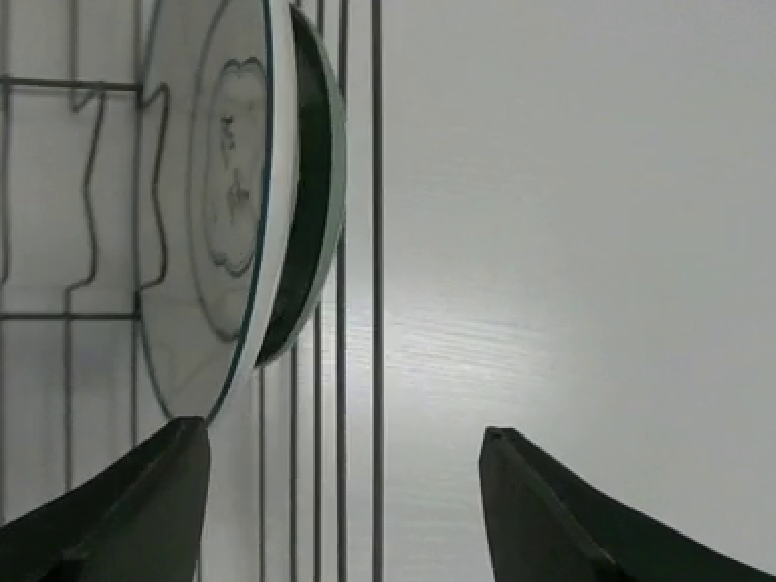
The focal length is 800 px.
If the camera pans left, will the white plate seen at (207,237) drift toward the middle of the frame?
Yes
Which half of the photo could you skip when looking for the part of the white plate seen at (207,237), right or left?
Right
